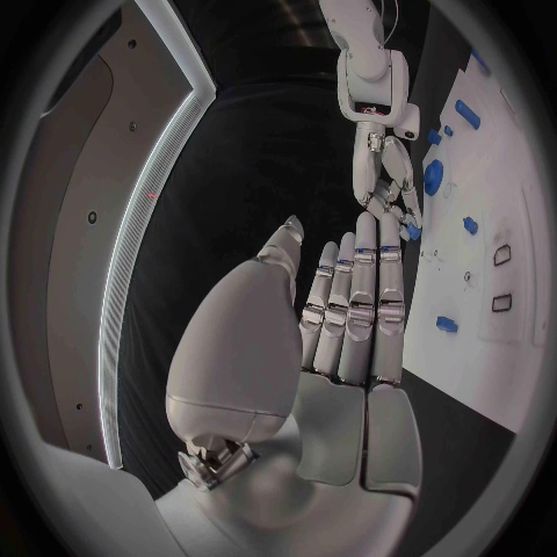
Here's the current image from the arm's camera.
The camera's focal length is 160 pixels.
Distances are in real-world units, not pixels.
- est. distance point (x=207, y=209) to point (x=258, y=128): 19 inches.
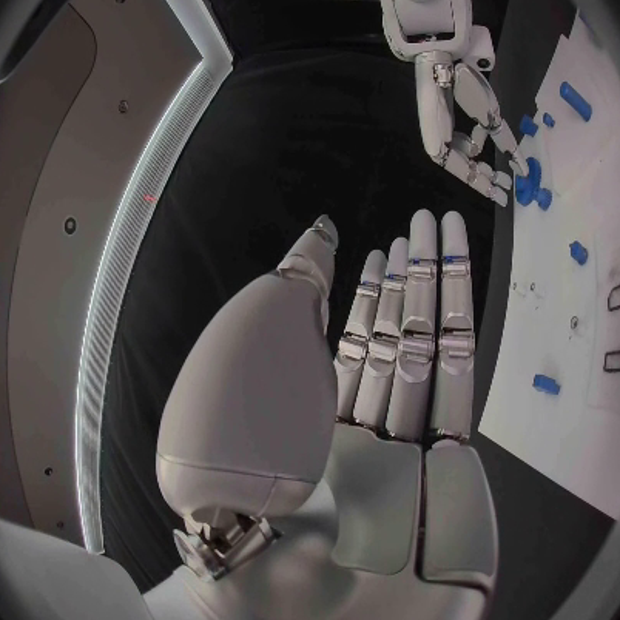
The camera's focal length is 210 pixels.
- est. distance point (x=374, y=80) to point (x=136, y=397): 60 inches.
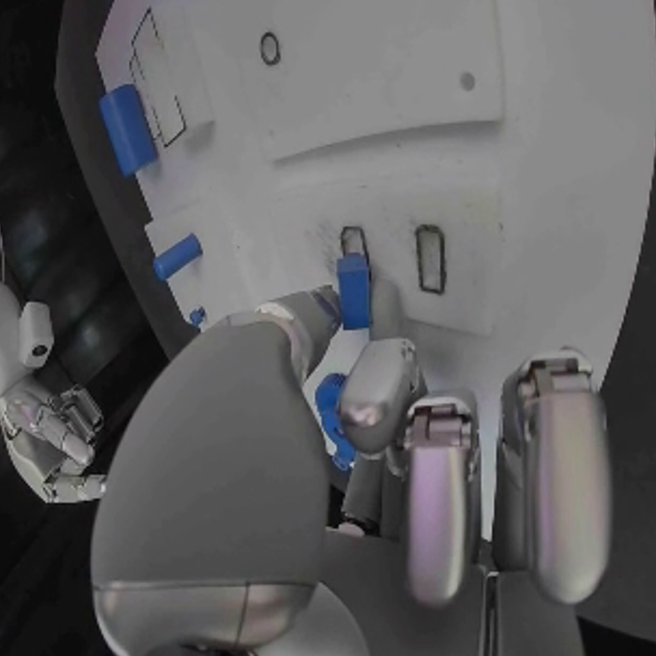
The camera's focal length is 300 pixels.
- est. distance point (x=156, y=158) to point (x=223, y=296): 5 inches.
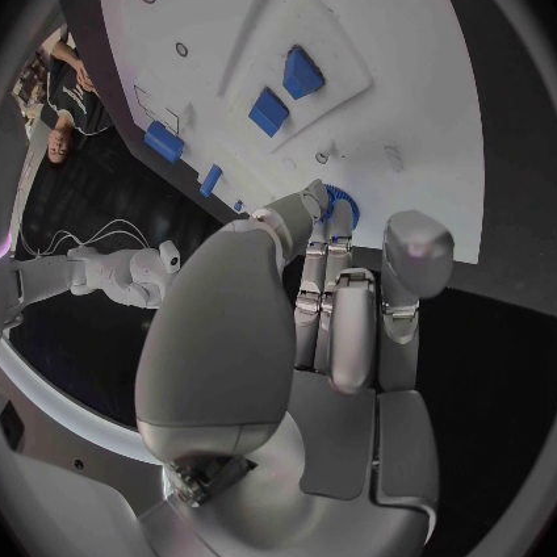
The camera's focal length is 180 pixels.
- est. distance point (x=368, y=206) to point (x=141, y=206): 46 inches.
